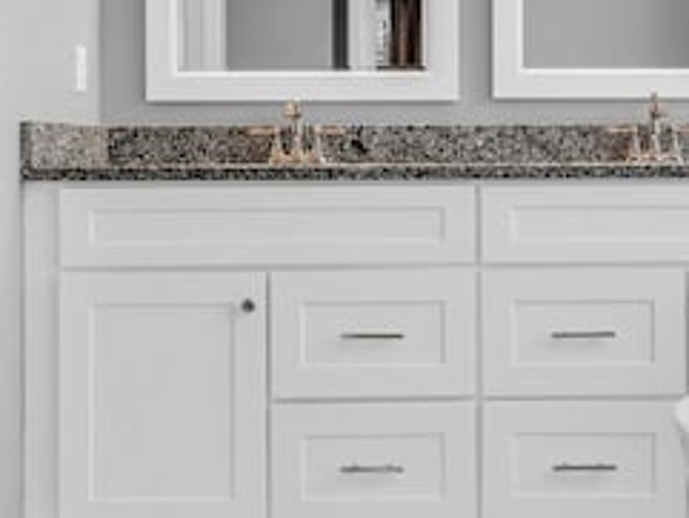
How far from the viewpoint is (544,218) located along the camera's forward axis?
2.69 m

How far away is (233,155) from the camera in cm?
331

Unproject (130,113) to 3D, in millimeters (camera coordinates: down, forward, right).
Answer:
(-373, 3331, -538)

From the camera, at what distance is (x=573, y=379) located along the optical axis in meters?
2.70

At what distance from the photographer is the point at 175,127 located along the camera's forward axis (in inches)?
130

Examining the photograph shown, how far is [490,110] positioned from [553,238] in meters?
0.65

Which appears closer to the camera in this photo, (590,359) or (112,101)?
(590,359)

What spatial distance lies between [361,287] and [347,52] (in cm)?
79

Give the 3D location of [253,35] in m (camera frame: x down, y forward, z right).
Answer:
(-0.57, 3.30, -0.23)

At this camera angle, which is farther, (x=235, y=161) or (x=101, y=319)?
(x=235, y=161)

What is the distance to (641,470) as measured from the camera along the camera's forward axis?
2.69 metres

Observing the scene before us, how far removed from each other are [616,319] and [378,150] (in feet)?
2.75

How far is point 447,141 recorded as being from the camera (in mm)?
3240

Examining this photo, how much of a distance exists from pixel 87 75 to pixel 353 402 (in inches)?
42.9

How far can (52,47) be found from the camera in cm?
294

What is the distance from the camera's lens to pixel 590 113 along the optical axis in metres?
3.21

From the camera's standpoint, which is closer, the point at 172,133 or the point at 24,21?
the point at 24,21

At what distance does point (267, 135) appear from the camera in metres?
3.28

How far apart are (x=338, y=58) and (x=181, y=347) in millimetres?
911

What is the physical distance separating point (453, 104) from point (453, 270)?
0.68m

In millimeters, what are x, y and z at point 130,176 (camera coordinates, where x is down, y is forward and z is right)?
(-177, 2764, -444)
